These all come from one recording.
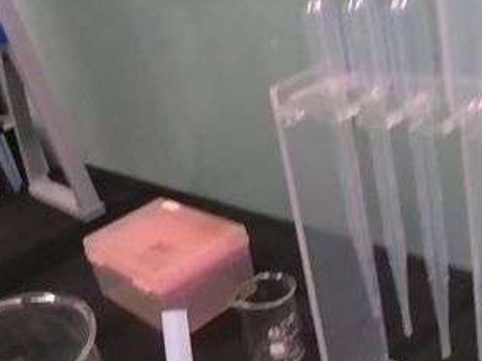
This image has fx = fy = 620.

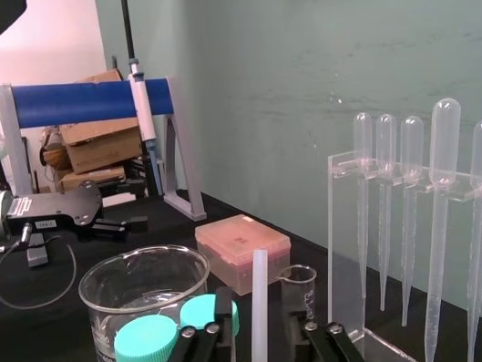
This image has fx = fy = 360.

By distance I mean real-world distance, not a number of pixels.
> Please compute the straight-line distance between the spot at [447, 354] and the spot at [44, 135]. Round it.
About 231 cm.
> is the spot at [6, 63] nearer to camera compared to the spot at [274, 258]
No.
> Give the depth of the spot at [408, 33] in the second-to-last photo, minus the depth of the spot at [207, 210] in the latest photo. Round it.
-51 cm.
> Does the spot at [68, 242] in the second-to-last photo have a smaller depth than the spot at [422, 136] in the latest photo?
No.
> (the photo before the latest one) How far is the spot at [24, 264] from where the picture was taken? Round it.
About 59 cm.
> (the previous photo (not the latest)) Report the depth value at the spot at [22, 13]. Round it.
About 146 cm.
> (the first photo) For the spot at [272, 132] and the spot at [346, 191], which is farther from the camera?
The spot at [272, 132].
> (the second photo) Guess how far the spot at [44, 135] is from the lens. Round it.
About 213 cm.
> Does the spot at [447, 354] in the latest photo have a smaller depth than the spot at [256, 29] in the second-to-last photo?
Yes.
